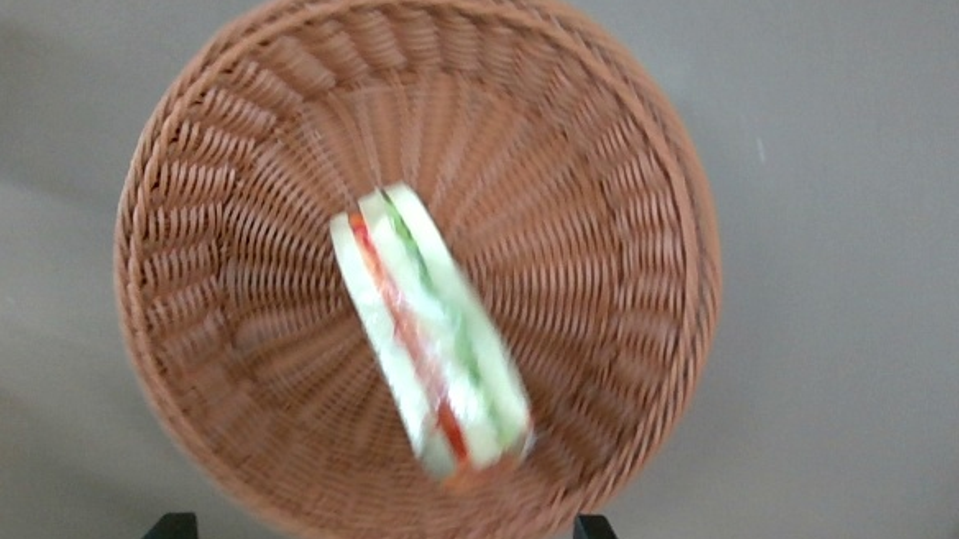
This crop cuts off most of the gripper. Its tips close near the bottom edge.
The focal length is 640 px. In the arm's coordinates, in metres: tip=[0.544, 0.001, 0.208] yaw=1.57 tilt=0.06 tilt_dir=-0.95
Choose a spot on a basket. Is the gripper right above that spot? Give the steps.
Basket: at (454, 82)
Spot straight below the gripper: (417, 401)
Gap right in the picture ~ 0.014 m
Gap up in the picture ~ 0.138 m
Picture right, in the arm's axes = (cos(yaw), sin(yaw)) = (cos(1.57), sin(1.57)) = (0.001, 1.000)
Picture up, in the arm's axes = (-sin(yaw), cos(yaw)) = (-1.000, 0.001)
Move = gap right * picture right + gap up * picture up = 0.014 * (0.001, 1.000) + 0.138 * (-1.000, 0.001) = (-0.138, 0.014) m
Target = tip + move = (0.544, 0.001) + (-0.138, 0.014) = (0.406, 0.015) m
Length of the move = sqrt((-0.138)**2 + 0.014**2) = 0.139 m
Lined up (within 0.02 m)? 0.139 >= 0.02, so no
